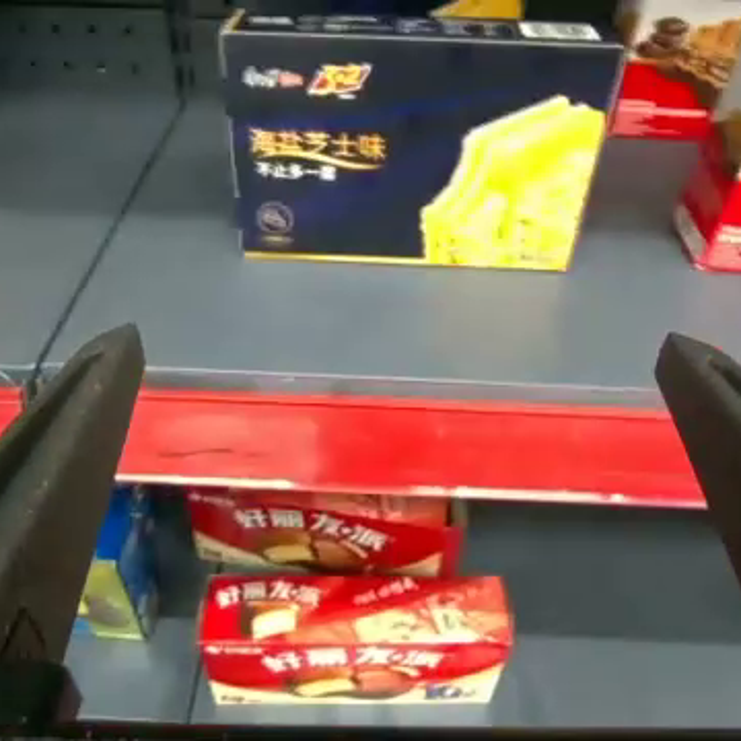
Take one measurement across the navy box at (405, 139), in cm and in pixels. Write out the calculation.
Physical size ≈ 16.7 cm
Edge pixels: (231, 133), (600, 147)
Size in pixels = sqrt((600 - 231)^2 + (147 - 133)^2) = 369 px
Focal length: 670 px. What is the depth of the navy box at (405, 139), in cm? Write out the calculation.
Distance = focal length * physical size / size in pixels = 670 * 16.7 / 369 = 30.3 cm
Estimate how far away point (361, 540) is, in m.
0.62
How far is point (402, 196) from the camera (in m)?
0.32
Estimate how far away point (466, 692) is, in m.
0.58
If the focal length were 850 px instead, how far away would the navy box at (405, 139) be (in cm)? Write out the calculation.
Distance = focal length * physical size / size in pixels = 850 * 16.7 / 369 = 38.5 cm
